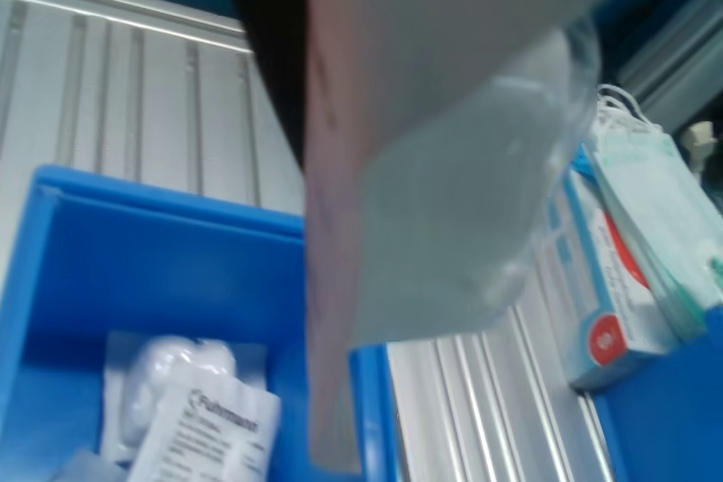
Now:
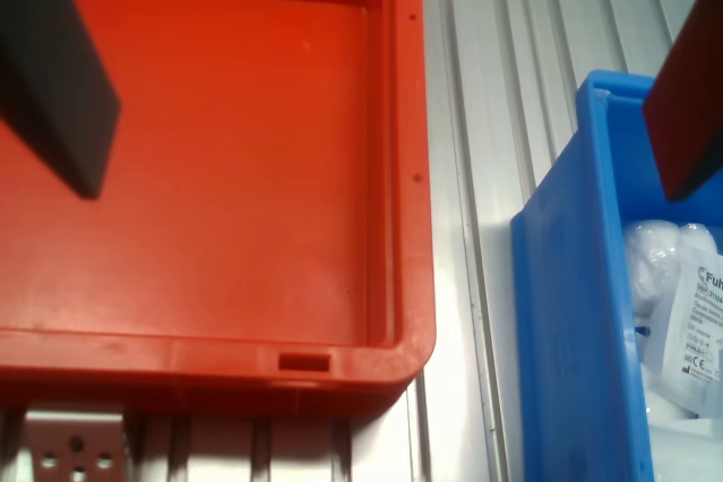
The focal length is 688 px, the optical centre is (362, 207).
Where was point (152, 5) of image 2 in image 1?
out of view
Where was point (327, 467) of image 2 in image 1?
out of view
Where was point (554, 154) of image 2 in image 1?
hidden
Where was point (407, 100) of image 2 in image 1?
out of view
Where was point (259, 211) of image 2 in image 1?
out of view
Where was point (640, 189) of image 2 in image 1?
[148, 302]
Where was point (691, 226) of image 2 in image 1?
[207, 343]
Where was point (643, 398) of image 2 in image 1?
out of view
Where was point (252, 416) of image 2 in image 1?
out of view
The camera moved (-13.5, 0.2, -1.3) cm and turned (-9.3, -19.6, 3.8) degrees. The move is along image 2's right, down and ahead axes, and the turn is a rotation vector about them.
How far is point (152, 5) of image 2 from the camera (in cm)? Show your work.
Match in image 1: out of view, so can't triangulate
Depth ≈ 45.8 cm
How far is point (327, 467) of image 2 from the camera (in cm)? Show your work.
Match in image 1: out of view, so can't triangulate
Depth ≈ 34.1 cm
